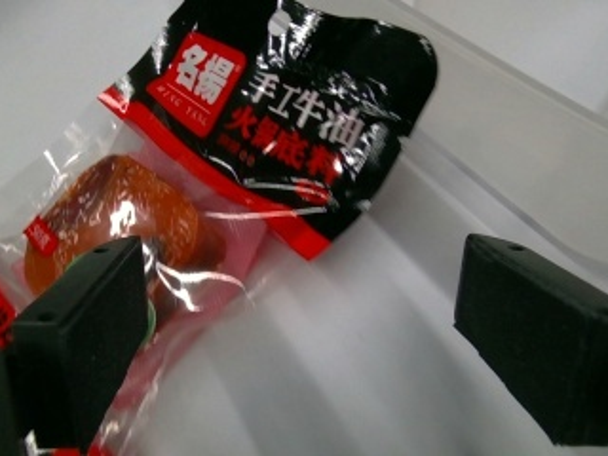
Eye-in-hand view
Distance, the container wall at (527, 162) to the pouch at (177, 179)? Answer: It's about 11.6 cm.
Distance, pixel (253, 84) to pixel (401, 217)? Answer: It's about 6.7 cm.
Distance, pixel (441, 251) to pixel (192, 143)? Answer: It's about 9.1 cm.
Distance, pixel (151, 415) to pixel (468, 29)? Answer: It's about 18.4 cm.
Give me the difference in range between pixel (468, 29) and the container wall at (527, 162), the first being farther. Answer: About 3.0 cm.
